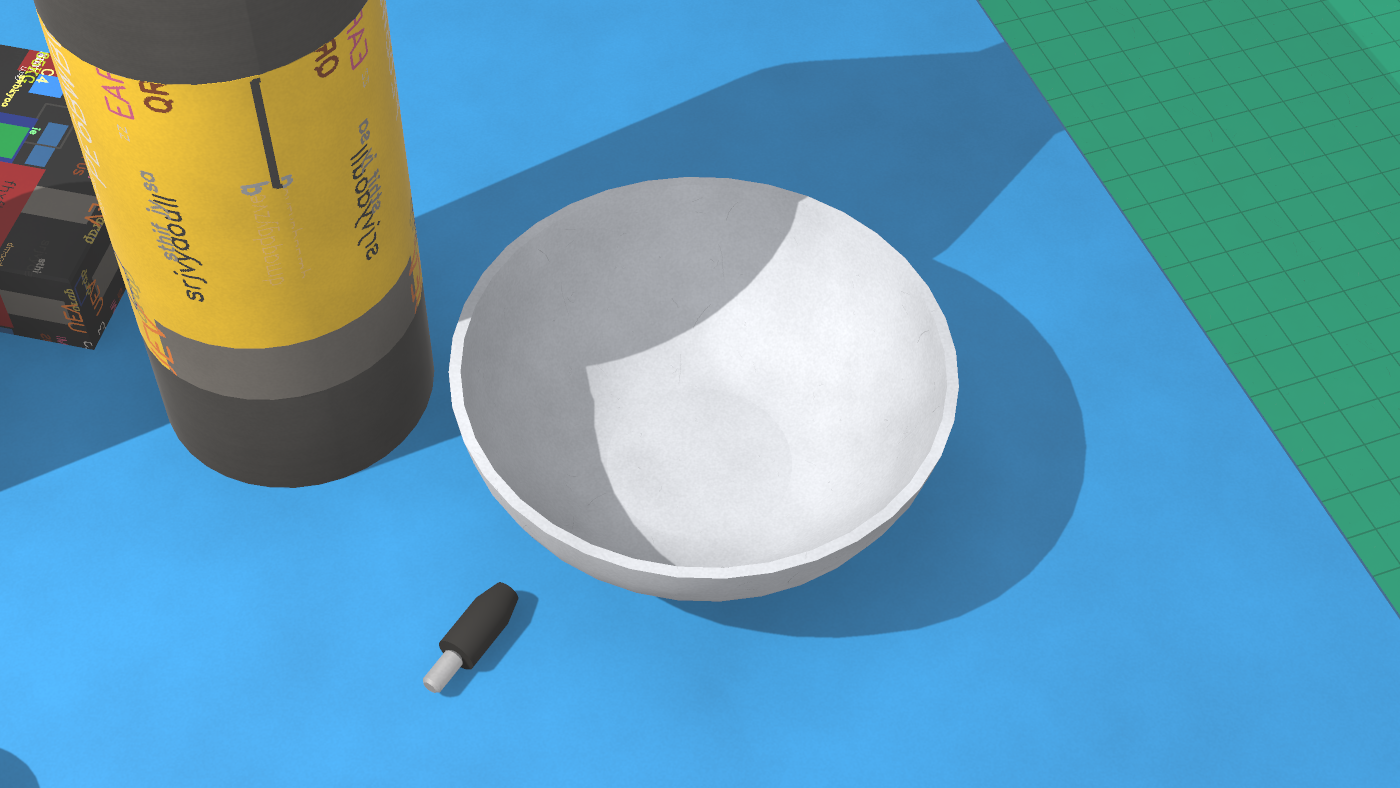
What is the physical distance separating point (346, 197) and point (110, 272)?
0.134m

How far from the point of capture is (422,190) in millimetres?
591

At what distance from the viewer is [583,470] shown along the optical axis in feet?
1.717

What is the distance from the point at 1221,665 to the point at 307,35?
10.98 inches

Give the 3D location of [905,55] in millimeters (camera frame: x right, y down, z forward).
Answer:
(68, -112, 635)

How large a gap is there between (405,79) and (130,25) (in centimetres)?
23.2

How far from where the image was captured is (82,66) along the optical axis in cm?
40.9

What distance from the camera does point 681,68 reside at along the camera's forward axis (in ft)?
2.060

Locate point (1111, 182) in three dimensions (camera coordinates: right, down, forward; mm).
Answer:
(390, -200, 1812)

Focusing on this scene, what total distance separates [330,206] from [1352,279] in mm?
1469

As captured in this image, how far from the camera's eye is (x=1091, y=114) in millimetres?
1867

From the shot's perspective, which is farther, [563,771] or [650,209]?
[650,209]

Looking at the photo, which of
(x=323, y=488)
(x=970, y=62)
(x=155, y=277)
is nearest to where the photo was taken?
(x=155, y=277)

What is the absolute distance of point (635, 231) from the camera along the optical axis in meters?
0.536

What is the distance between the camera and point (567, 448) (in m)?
0.526

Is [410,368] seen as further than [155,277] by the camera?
Yes

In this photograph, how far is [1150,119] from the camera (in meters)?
1.865
